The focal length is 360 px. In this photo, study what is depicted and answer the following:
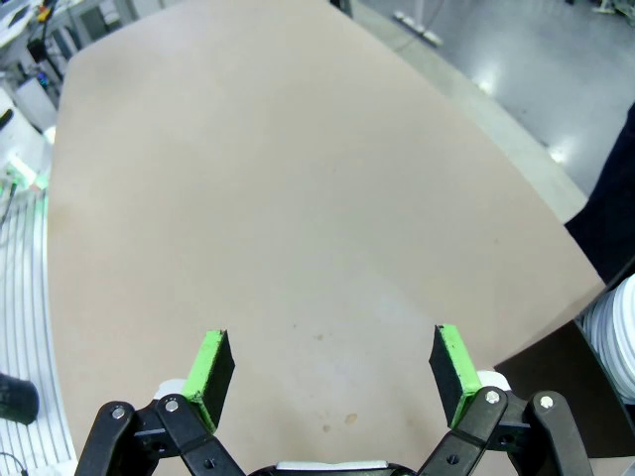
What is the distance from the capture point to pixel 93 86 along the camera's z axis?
1.927 ft

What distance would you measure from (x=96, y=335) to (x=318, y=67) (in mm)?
490

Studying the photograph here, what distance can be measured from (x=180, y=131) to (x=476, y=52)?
2.320 m

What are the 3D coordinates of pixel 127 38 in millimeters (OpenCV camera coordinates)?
(-451, -494, 680)

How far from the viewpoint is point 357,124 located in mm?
455

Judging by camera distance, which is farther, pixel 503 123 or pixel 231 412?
pixel 503 123

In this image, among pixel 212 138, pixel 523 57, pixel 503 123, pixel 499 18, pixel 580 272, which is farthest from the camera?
pixel 499 18

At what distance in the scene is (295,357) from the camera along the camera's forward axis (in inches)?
12.59

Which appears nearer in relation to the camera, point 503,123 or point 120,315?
point 120,315

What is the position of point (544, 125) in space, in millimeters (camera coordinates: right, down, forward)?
(1280, -678, 1686)

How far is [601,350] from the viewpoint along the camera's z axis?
0.598ft

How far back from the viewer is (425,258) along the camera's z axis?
357 millimetres

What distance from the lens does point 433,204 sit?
38.7 cm

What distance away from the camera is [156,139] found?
1.574 feet

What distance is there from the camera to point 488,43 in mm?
2108

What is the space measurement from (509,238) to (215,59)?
55.0 cm

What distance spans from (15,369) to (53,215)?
12.20 inches

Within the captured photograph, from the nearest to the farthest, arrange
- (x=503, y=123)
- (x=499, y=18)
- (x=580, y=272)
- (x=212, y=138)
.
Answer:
(x=580, y=272)
(x=212, y=138)
(x=503, y=123)
(x=499, y=18)

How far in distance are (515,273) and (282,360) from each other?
25.1 centimetres

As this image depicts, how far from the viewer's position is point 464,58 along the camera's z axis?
79.09 inches

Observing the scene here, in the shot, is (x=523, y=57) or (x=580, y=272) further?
(x=523, y=57)

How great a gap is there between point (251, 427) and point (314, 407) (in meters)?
0.059

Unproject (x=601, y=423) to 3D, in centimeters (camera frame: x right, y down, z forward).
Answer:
(19.0, 11.9, 16.6)
